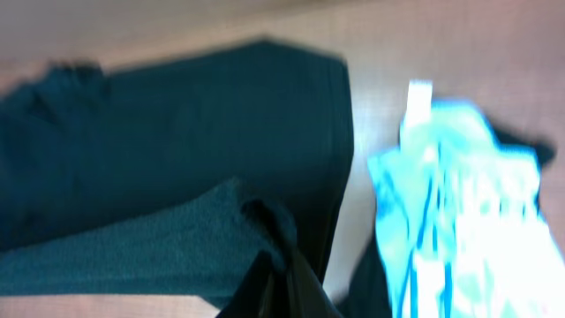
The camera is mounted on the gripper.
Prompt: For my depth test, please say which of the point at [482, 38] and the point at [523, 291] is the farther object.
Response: the point at [482, 38]

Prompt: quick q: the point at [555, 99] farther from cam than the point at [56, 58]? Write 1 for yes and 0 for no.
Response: 0

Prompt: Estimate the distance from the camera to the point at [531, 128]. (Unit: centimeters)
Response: 31.8 cm

